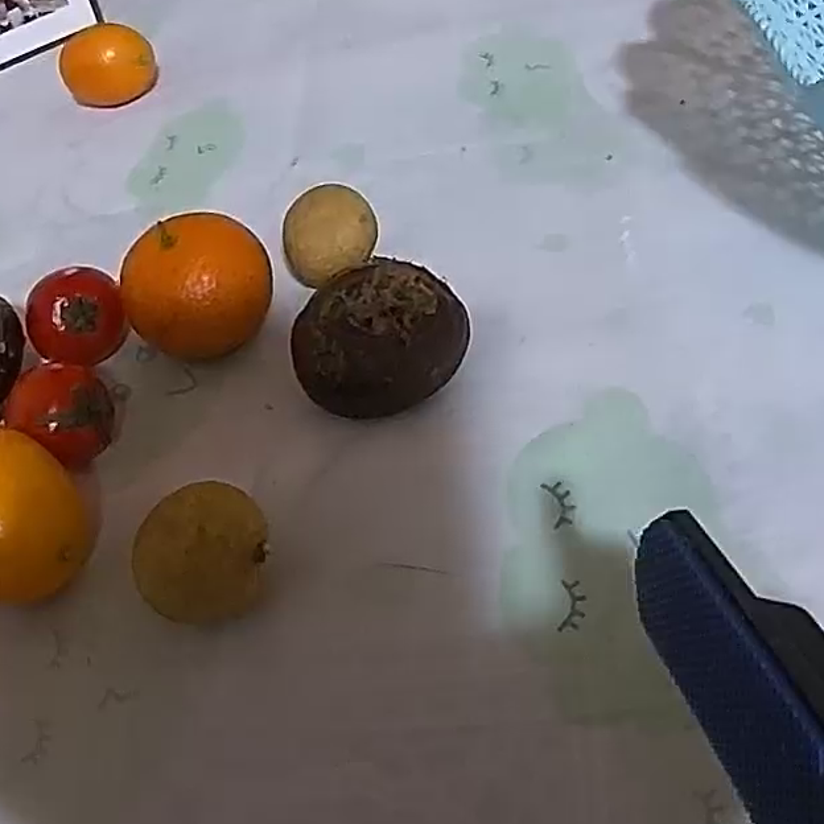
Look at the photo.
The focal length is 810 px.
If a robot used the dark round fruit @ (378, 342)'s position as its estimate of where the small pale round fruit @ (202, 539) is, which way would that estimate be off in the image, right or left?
right
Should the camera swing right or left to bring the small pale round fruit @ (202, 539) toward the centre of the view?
left
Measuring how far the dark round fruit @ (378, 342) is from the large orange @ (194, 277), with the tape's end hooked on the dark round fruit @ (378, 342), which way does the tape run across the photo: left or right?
left
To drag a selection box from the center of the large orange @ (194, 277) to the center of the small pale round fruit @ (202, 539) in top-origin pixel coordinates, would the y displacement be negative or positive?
positive
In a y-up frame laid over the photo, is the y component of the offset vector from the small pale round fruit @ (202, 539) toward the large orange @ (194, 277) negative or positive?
positive
